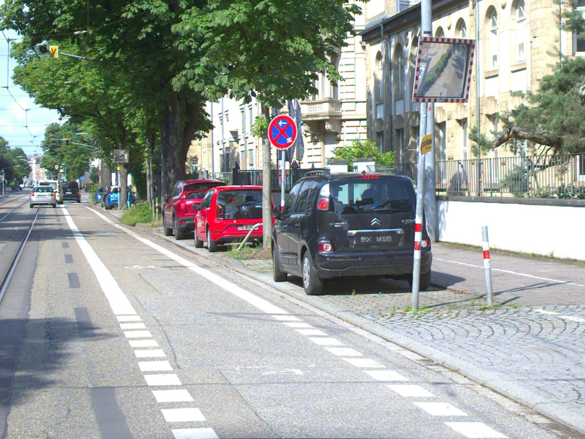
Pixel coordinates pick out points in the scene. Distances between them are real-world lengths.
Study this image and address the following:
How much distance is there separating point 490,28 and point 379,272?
27282mm

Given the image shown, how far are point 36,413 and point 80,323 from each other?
532 centimetres

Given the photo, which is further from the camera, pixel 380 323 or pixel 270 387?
pixel 380 323

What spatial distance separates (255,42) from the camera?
1021 inches

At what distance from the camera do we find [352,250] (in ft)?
54.4

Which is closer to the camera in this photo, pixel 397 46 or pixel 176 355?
pixel 176 355

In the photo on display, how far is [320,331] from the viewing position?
13.5 metres

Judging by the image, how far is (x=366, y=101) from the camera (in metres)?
66.6

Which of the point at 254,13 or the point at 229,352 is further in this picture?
the point at 254,13

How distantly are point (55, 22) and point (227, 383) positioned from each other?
37.1 metres

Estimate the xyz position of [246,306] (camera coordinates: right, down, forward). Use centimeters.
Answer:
(-59, 111, 1625)

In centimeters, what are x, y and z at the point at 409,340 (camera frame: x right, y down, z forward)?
(121, 124, 1297)

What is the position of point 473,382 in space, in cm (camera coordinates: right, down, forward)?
(150, 135, 1038)

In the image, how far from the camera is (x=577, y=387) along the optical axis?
396 inches

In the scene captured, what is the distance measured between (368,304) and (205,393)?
7.22 metres

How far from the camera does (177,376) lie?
33.4ft

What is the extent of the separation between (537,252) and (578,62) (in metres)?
16.2

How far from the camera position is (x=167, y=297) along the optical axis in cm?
1735

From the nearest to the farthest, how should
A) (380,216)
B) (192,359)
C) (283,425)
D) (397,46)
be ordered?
1. (283,425)
2. (192,359)
3. (380,216)
4. (397,46)

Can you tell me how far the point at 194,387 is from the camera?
969cm

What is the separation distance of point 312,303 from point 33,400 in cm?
823

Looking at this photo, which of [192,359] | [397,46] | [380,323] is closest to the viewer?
[192,359]

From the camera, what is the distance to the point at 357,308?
15800mm
